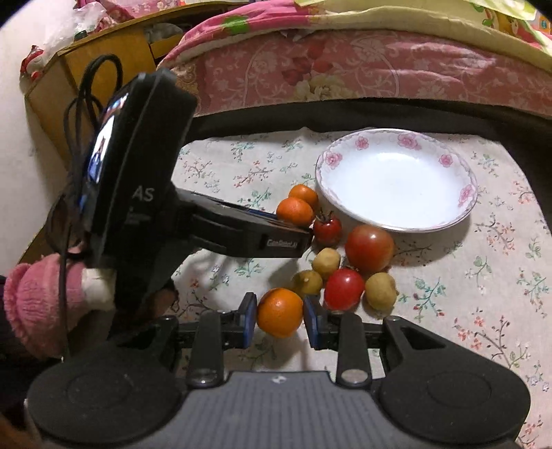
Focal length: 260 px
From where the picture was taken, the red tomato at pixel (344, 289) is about 7.8 in away.
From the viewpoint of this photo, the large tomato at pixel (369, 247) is 8.3 in away.
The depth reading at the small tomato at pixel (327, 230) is 9.4 in.
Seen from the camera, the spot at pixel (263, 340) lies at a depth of 8.3 in.
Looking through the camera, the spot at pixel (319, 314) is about 4.5 in away.
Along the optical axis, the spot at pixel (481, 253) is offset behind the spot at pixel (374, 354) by 1.2 in.
